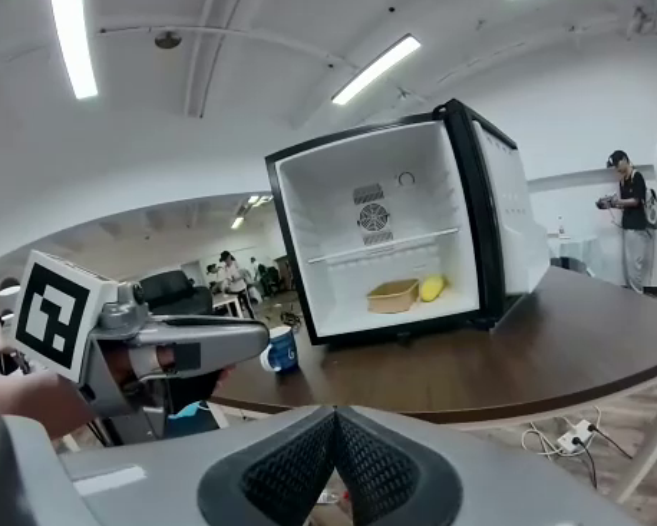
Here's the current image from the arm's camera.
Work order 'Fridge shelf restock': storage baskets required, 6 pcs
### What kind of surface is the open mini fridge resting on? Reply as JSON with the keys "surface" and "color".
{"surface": "table", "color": "brown"}

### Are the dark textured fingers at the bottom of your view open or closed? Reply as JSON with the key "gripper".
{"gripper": "closed"}

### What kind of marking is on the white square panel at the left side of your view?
It has a black-and-white square marker pattern, like a fiducial tag.

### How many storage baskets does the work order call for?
The work order calls for 6 pcs of storage baskets.

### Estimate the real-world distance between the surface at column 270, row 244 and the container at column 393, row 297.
About 15.5 feet, straight-line.

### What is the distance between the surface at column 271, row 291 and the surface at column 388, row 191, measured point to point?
Looks like 13.8 feet.

